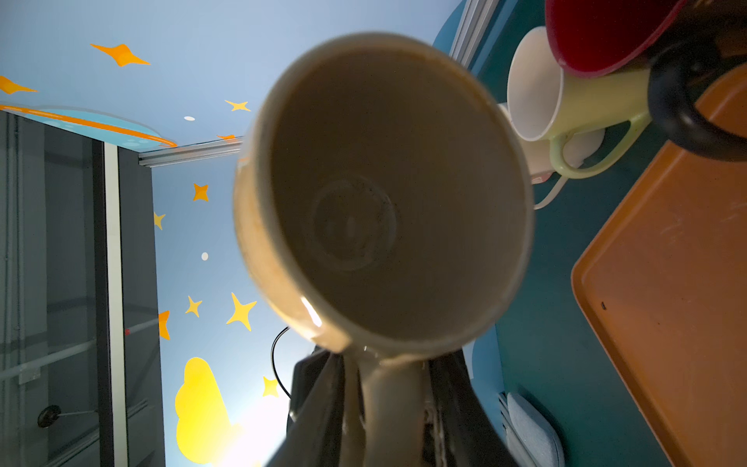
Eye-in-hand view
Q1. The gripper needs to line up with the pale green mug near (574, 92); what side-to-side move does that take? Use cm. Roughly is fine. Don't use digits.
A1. Fourteen centimetres to the right

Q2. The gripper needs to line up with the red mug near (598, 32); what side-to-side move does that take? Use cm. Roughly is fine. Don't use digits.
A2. Fourteen centimetres to the right

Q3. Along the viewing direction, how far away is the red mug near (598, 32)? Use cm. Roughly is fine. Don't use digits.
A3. Seventeen centimetres

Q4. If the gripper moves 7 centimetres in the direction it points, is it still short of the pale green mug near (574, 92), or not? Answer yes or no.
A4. Yes

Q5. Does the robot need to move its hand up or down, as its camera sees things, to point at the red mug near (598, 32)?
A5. Up

